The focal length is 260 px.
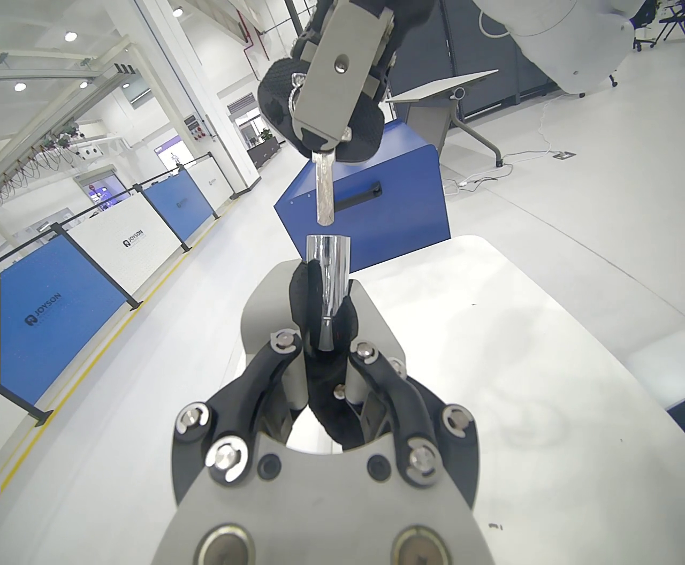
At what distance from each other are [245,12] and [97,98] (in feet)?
11.344

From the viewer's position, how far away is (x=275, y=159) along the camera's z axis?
24.240ft

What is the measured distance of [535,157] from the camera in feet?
6.806

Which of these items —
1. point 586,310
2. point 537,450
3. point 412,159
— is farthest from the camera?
point 586,310

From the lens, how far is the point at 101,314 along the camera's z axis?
2.788m

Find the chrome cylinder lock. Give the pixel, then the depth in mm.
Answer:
(327, 267), 109 mm

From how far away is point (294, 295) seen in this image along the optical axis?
10.3 cm

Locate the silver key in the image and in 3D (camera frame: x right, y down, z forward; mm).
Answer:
[325,188], at (-1, -45, 115)

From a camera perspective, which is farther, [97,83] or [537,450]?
[97,83]

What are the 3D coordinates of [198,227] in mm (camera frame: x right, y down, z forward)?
(-2444, -1147, 4787)

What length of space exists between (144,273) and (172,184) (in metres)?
1.872

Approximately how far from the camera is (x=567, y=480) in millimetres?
227

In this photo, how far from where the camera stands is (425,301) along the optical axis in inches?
19.60

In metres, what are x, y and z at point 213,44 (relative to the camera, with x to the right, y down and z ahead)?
(-2.439, -5.194, 5.104)

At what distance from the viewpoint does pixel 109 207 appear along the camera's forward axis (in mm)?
3171

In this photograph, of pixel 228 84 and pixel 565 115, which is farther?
pixel 228 84

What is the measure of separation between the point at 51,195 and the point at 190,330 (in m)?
4.389

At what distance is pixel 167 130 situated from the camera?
16.709 feet

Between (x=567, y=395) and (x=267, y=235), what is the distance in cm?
319.2
